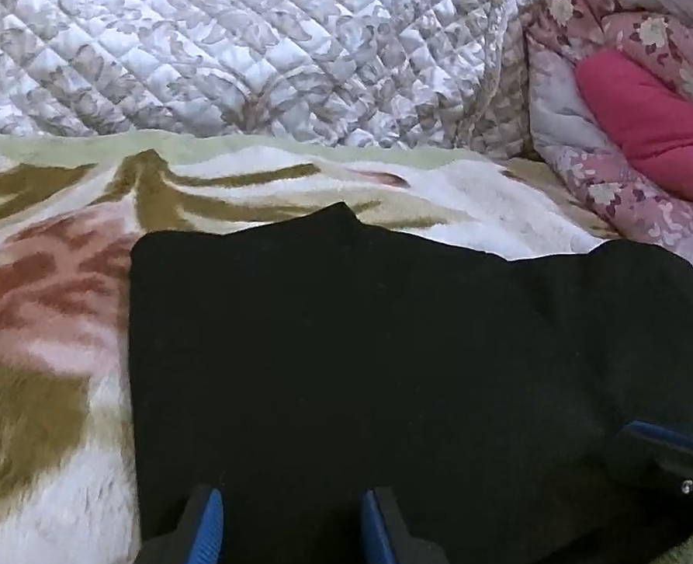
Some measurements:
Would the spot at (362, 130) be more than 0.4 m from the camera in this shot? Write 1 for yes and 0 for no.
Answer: 1
